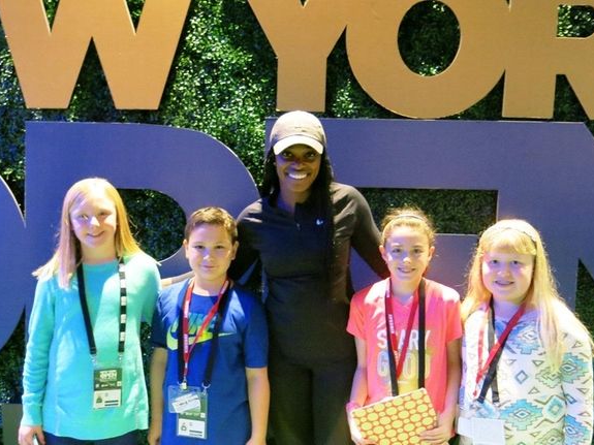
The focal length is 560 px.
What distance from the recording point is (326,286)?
2.21 metres

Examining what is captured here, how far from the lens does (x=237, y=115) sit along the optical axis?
2.84m

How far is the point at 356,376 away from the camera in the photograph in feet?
7.09

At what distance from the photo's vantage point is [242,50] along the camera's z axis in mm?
2850

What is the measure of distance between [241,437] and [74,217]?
3.49 ft

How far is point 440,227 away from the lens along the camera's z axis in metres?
2.88

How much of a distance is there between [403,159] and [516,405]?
129 centimetres

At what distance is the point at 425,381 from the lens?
6.80 ft

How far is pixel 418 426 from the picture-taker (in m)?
2.03

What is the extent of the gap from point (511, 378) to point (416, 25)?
1.77m

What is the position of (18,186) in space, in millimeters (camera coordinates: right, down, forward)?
(-1513, -196, 2977)

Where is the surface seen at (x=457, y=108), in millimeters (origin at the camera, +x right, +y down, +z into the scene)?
(787, -560, 2775)

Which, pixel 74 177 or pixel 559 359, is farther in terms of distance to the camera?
pixel 74 177

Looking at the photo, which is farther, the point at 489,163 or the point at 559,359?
the point at 489,163

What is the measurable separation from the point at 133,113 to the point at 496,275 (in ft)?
6.37

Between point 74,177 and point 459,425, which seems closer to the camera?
point 459,425

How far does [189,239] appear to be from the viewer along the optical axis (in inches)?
85.2

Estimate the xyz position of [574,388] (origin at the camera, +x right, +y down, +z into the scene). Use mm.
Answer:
(939, 563, 1920)

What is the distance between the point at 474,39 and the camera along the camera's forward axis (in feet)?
9.00

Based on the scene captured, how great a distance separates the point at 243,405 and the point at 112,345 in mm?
547

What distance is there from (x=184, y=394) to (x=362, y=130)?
150 cm
